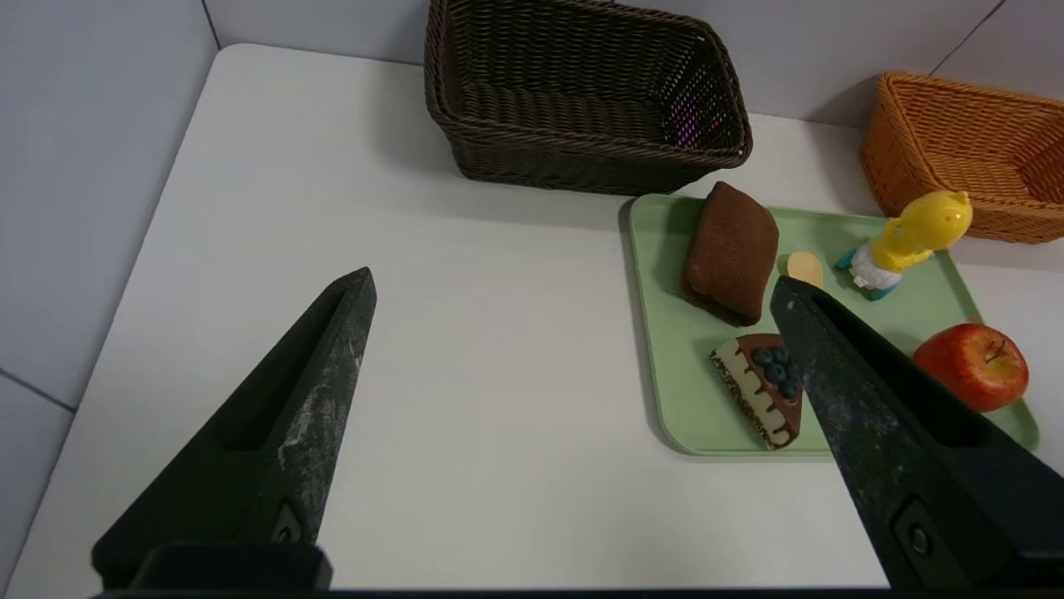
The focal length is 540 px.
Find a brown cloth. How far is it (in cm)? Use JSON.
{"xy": [729, 263], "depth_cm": 46.4}
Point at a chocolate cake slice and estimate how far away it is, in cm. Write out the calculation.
Position in the image: (751, 360)
Endpoints: (739, 337), (797, 435)
Apparent span = sqrt((797 - 739)**2 + (435 - 337)**2) = 114 px
Real span ~ 8.6 cm
Depth = focal length * real span / apparent span = 540 * 8.6 / 114 = 40.7 cm
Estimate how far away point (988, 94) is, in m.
0.633
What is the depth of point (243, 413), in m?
0.080
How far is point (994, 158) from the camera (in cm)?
69.7
